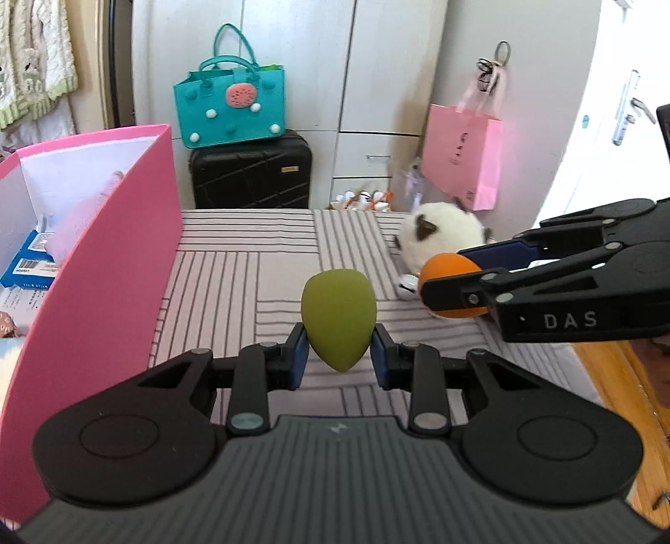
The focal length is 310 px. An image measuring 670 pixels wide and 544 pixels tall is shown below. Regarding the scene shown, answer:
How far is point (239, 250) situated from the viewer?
26.9 cm

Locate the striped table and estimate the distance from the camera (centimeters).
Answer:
(235,285), 23.7 centimeters

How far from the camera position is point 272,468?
0.043 meters

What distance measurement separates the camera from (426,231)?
237 millimetres

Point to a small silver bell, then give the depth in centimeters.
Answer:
[407,287], 24.5 centimeters

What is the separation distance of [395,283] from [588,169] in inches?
25.99

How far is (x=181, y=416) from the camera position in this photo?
54 mm

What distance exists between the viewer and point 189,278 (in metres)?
0.235

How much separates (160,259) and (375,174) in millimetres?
1054

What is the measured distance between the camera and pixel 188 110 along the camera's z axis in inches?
25.95

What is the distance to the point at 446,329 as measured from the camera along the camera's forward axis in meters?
0.230

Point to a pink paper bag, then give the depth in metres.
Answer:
(463, 155), 0.779 metres

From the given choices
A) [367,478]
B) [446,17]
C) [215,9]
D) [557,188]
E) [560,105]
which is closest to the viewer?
[367,478]

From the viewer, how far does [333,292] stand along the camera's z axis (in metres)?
0.144

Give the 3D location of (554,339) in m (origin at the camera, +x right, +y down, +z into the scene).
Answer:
(0.073, 0.027, 0.084)

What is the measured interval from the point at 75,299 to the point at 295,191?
813 millimetres

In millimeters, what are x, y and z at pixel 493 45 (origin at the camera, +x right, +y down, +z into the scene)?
(455, -617, 662)

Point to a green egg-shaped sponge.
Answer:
[338, 318]

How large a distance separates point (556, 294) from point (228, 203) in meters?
0.839

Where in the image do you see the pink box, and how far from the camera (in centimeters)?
[96, 251], 11.3 centimeters

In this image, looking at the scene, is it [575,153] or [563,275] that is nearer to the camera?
[563,275]

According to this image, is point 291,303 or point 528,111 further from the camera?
point 528,111
